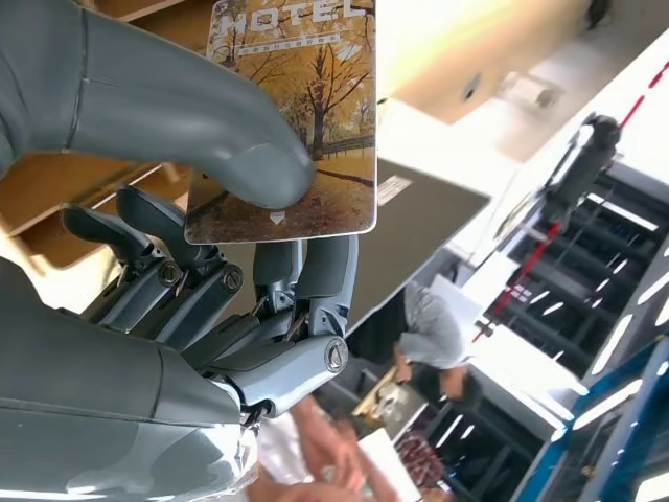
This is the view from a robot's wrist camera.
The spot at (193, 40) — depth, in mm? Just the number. 288
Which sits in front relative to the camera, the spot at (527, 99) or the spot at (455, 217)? spot at (455, 217)
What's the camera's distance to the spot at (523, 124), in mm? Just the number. 1044
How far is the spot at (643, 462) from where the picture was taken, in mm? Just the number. 3701
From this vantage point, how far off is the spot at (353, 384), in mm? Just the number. 2697
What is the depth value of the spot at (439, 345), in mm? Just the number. 2580
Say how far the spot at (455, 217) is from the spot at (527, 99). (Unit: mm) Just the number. 722
